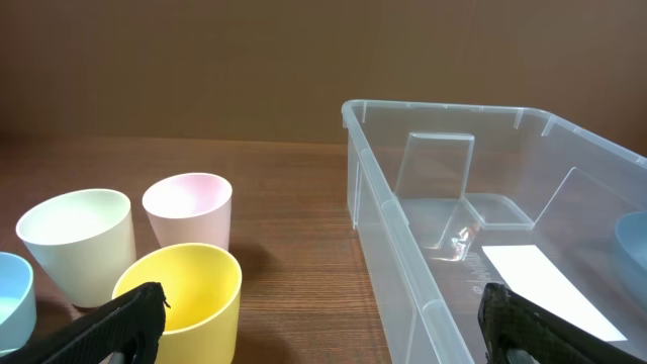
- Approach-axis distance from fingertips to the blue bowl at (16, 272), please. Reply in plain English.
- Estimated 13.6 cm.
- In this wrist-cam shot, is the blue bowl at (16, 272) on the left or the right side of the fingers? Reply in plain English.
- It's left for the blue bowl at (16, 272).
